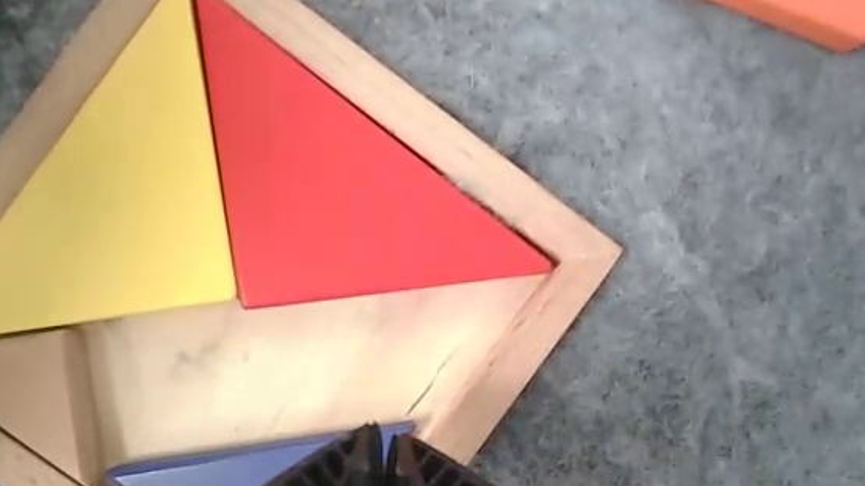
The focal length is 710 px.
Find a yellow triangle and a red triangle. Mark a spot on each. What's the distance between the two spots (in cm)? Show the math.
Yellow triangle: pixel (113, 232), depth ≈ 15.4 cm
Red triangle: pixel (336, 209), depth ≈ 15.6 cm
Gap in the image plane ≈ 4.8 cm
Depth gap = 15.6 − 15.4 = 0.2 cm
Distance = √(gap in the image plane² + depth gap²) = √(4.8² + 0.2²) = 4.8 cm
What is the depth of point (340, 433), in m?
0.166
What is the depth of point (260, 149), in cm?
15.5
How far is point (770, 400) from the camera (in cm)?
17.2
